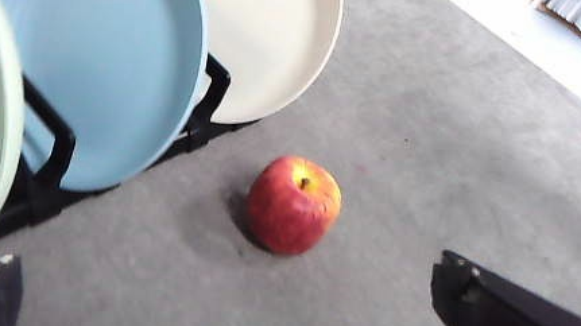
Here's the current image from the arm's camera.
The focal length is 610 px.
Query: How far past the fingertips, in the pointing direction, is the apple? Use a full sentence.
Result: In the gripper's forward direction, the gap from the tips to the apple measures 30.5 centimetres.
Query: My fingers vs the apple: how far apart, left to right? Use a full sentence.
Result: The off-center distance of the apple from the gripper centerline is 4.8 centimetres to the right.
